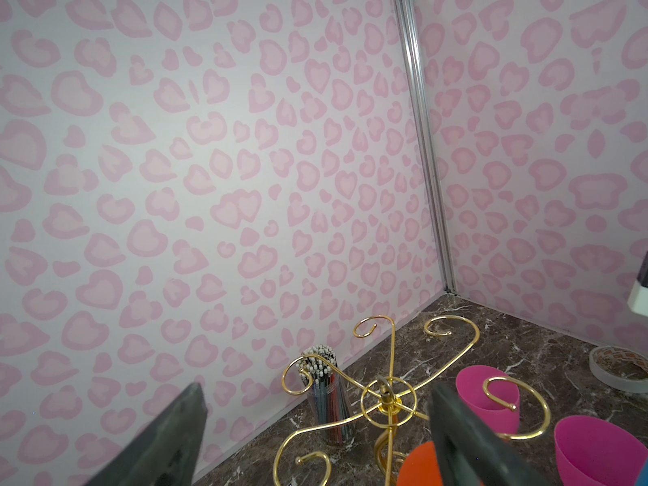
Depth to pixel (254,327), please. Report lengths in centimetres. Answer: Close to 67.4 cm.
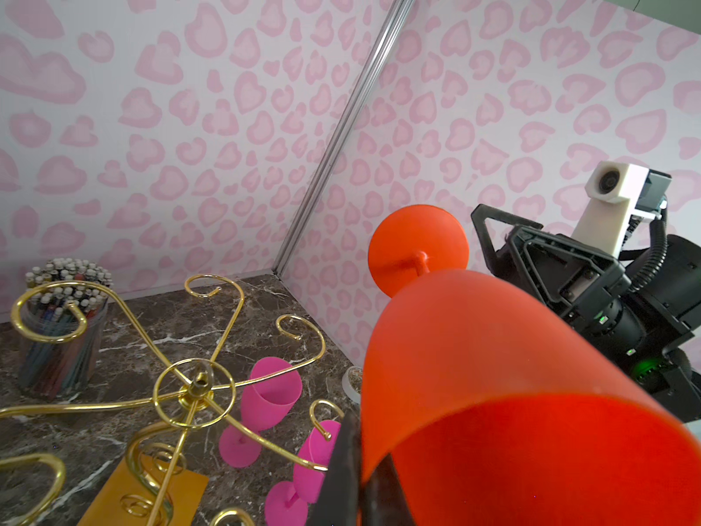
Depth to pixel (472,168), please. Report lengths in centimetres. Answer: Close to 70.7 cm.
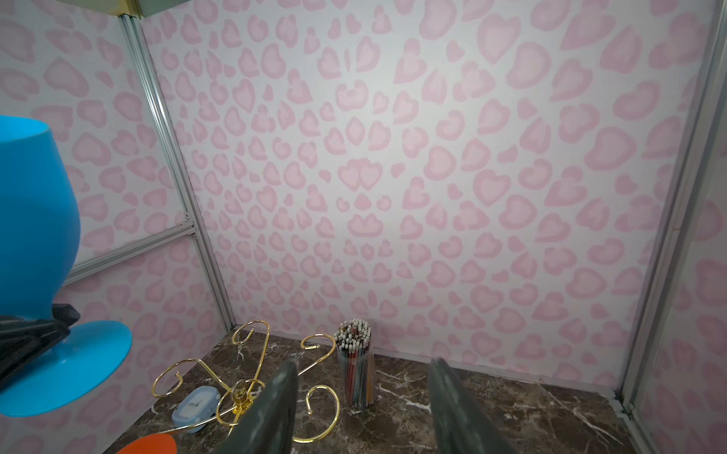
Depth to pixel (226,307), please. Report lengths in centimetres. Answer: Close to 96.9 cm.
